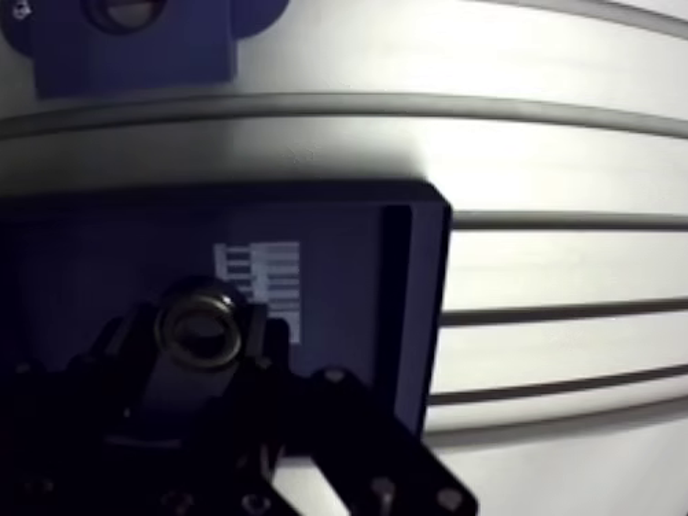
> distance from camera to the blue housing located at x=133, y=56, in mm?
Roughly 163 millimeters from the viewpoint.
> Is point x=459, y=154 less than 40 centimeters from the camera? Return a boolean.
true
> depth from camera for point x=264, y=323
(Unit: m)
It's roughly 0.164 meters from the lens.
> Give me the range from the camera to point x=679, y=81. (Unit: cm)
Roughly 21.0 centimeters.
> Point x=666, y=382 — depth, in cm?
The camera is 29.1 centimeters from point x=666, y=382.
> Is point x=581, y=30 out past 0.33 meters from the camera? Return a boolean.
false
